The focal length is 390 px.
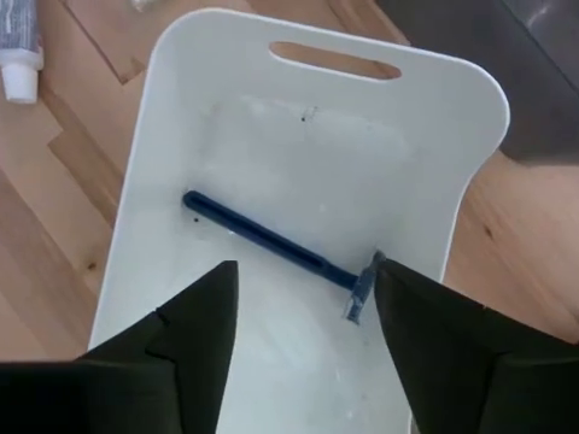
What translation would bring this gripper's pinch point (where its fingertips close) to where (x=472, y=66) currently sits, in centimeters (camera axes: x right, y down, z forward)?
(6.0, -7.4, 3.5)

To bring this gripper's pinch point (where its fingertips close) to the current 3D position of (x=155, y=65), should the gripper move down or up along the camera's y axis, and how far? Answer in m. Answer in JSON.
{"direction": "up", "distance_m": 0.076}

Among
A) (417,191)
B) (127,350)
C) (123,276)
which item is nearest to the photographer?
(127,350)

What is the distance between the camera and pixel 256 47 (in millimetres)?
165

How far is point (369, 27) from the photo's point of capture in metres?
0.228

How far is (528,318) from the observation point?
0.233 m

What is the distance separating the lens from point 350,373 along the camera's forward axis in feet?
0.741

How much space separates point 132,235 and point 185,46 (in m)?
0.081

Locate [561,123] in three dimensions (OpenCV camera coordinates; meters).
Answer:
(0.116, -0.040, 0.169)

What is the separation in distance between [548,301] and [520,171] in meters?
0.078

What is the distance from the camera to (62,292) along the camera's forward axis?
226 millimetres

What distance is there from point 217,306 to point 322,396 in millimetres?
172

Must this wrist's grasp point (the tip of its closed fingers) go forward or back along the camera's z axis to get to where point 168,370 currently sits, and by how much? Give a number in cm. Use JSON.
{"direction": "back", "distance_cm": 5.4}

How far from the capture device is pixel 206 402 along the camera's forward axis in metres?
0.074

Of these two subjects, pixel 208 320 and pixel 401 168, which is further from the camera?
pixel 401 168

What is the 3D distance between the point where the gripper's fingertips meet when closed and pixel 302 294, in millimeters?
119

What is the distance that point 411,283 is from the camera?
0.089 metres

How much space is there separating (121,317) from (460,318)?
142 mm

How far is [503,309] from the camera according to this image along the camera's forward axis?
23.2cm

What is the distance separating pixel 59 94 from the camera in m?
0.224

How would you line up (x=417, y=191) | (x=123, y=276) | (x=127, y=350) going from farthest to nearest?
(x=417, y=191), (x=123, y=276), (x=127, y=350)

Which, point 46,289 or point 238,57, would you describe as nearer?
point 238,57

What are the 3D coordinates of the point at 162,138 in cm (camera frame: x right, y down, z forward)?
(-5.7, -3.6, 17.5)

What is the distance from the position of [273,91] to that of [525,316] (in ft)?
0.639

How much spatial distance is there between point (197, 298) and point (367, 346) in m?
0.169

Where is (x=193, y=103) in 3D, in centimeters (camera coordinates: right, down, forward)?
(-5.1, -6.0, 20.6)

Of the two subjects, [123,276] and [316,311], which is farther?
[316,311]
